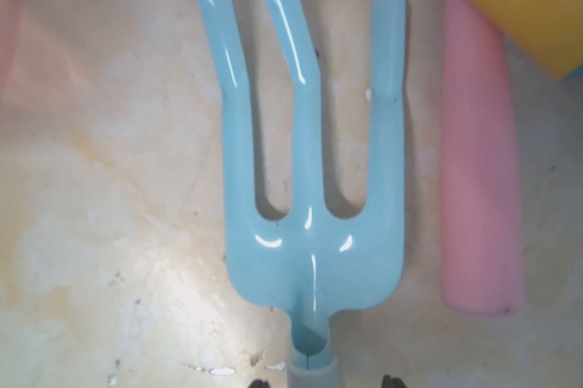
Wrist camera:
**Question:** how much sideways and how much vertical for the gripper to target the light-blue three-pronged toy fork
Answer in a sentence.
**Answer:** You point straight at the light-blue three-pronged toy fork after moving 5 mm to the left and 29 mm up.

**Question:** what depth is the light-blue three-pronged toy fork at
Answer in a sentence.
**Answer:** The z-distance from the camera to the light-blue three-pronged toy fork is 102 mm.

